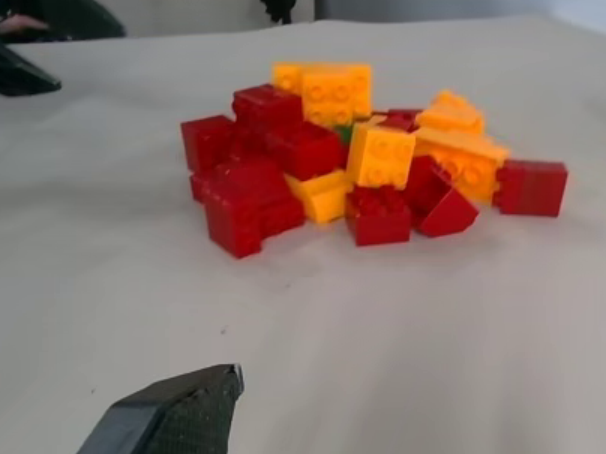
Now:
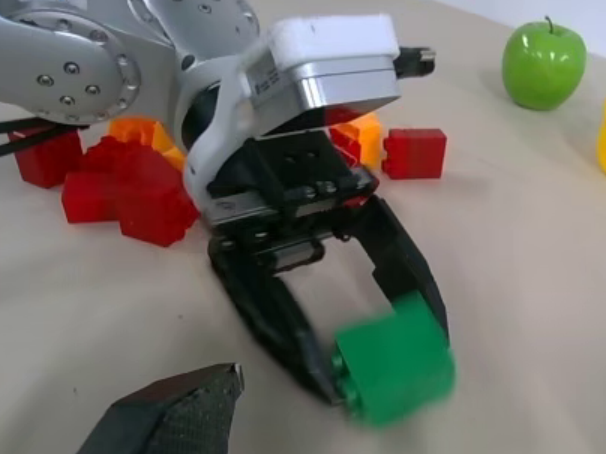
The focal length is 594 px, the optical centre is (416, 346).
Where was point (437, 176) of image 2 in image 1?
[553, 214]
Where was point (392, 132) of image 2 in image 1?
[507, 162]
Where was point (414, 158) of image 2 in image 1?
[528, 192]
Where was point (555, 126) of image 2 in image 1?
out of view
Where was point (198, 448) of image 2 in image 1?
on the gripper
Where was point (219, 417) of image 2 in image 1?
on the gripper
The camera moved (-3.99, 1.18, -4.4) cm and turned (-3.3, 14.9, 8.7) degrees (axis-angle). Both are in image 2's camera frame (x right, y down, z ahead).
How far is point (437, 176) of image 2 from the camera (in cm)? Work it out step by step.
Same point in image 1: (553, 214)
Lens distortion: small
With the camera's turn undone = (553, 214) rotated by (3.3, -14.9, -8.7) degrees = (374, 173)
Disparity in x = 374 - 437 = -63 px
Pixels from centre = 374 - 416 = -42 px
Depth = (focal length * move right - pixels from centre * move ahead) / disparity = (594 * (-3.99) - (-42) * (-4.4)) / (-63) = (-2370.06 - 184.8) / (-63) = -2554.86 / (-63) = 40.6 cm
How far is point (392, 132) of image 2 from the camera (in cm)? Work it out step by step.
Same point in image 1: (507, 162)
Lens distortion: small
With the camera's turn undone = (507, 162) rotated by (3.3, -14.9, -8.7) degrees = (320, 124)
Disparity in x = 320 - 392 = -72 px
Pixels from centre = 320 - 416 = -96 px
Depth = (focal length * move right - pixels from centre * move ahead) / disparity = (594 * (-3.99) - (-96) * (-4.4)) / (-72) = (-2370.06 - 422.4) / (-72) = -2792.46 / (-72) = 38.8 cm
